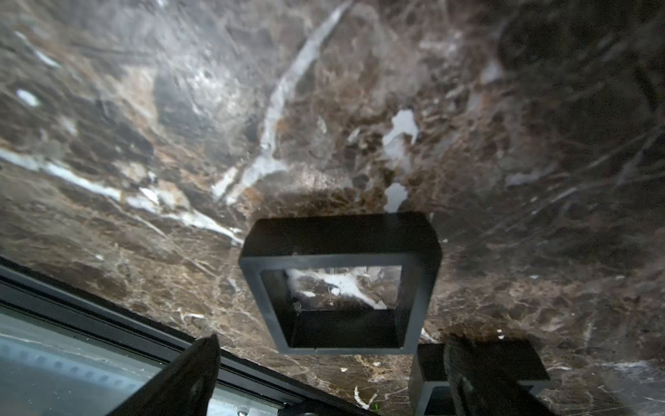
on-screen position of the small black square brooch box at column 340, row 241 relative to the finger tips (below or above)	above
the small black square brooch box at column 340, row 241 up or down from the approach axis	up
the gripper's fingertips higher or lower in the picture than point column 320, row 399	higher
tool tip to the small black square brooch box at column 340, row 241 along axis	0.7 cm
